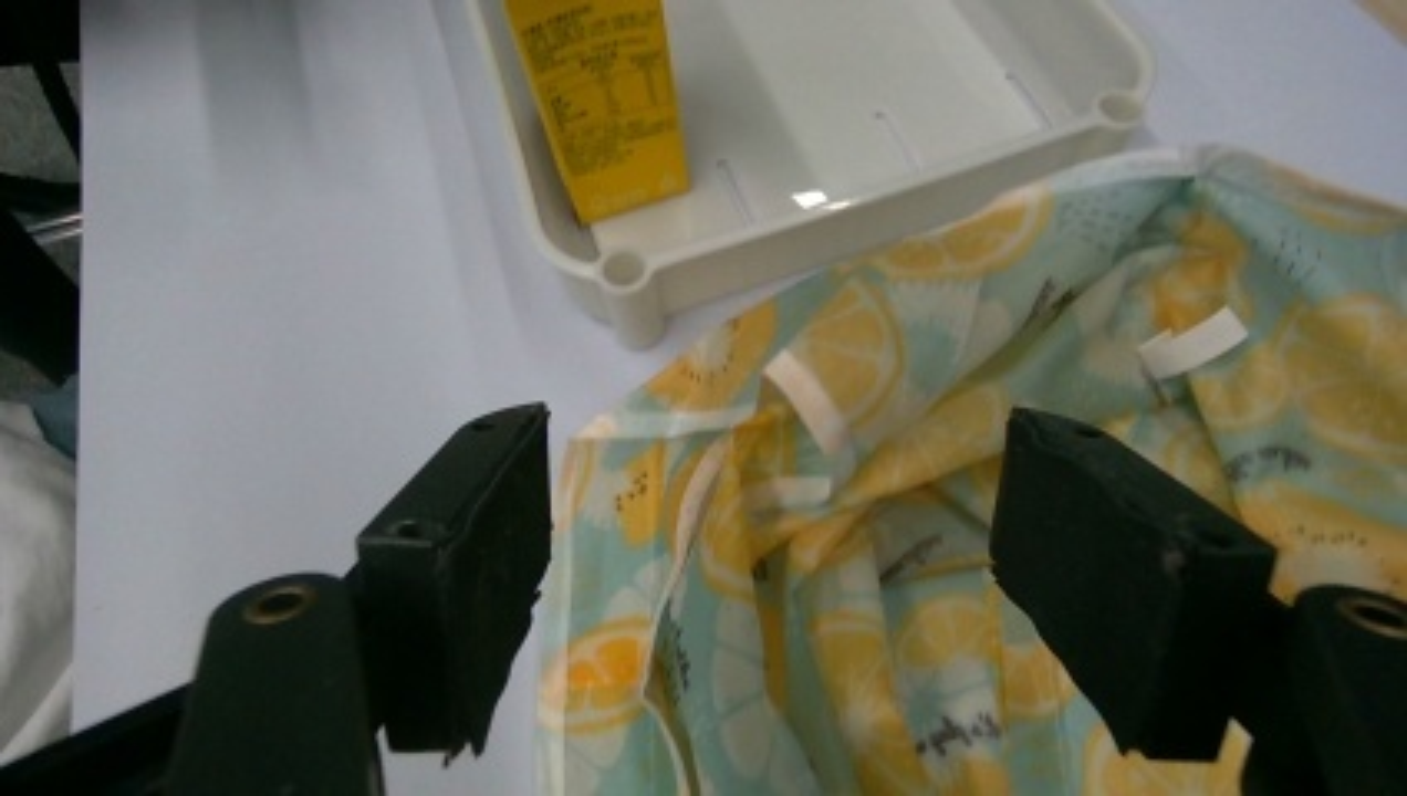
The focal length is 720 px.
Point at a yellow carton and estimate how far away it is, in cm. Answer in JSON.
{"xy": [592, 44], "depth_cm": 19.9}
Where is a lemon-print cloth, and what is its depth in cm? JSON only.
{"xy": [794, 651], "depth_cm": 15.1}
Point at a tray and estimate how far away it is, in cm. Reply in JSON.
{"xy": [877, 107], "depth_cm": 27.7}
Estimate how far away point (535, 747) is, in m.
0.189
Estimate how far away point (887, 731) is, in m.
0.146
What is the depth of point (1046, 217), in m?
0.170
